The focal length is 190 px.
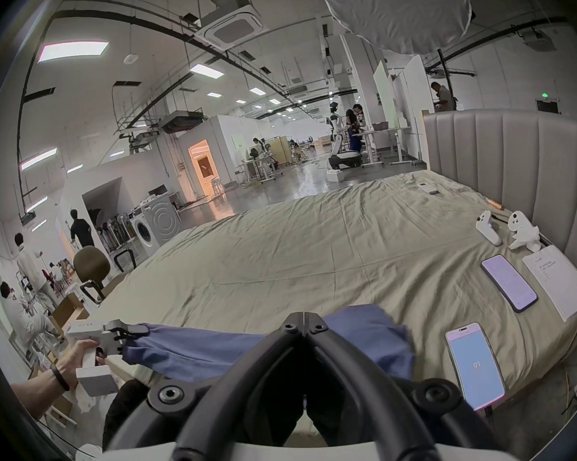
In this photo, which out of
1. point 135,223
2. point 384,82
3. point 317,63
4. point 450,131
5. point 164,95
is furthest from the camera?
point 317,63

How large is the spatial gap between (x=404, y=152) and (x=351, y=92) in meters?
3.99

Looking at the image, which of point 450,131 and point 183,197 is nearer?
point 450,131

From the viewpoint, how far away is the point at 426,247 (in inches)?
16.77

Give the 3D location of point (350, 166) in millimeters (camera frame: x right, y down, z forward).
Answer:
(1366, -1425, 3987)

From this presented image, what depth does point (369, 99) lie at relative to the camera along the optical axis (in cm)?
449.4

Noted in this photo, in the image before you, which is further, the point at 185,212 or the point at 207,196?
the point at 207,196

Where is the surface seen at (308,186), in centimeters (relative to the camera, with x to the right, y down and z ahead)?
(38.6, -85.5, 363.3)

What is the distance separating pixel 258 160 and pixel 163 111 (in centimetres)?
466.5

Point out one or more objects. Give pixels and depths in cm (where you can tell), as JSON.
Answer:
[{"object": "padded headboard", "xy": [520, 154]}, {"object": "white remote", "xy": [426, 187], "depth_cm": 71.9}]

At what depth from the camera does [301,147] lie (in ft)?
22.97

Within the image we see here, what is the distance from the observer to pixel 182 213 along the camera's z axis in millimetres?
6064

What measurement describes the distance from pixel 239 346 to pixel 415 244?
0.51 metres

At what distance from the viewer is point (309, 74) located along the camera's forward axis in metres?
6.13

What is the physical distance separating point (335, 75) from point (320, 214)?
7.80 m

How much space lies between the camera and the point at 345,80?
18.713 feet

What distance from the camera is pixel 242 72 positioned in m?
5.57

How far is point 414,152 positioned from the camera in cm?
305.3
